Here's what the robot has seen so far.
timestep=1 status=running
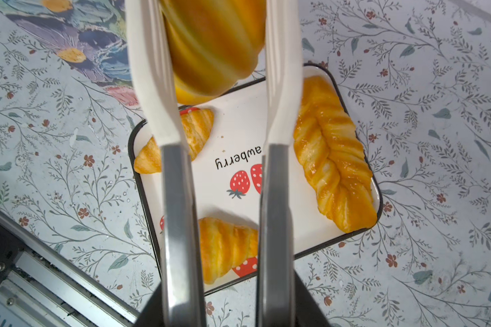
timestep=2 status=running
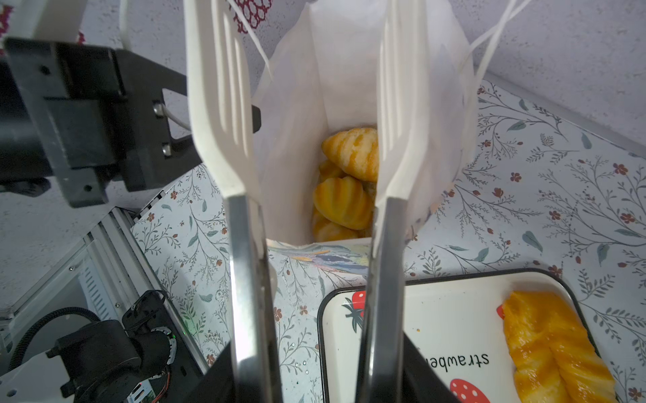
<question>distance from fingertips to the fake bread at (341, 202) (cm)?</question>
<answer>21</answer>
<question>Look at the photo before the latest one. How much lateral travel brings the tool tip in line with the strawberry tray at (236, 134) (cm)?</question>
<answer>1 right</answer>
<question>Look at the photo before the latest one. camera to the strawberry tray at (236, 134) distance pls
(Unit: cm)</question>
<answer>38</answer>
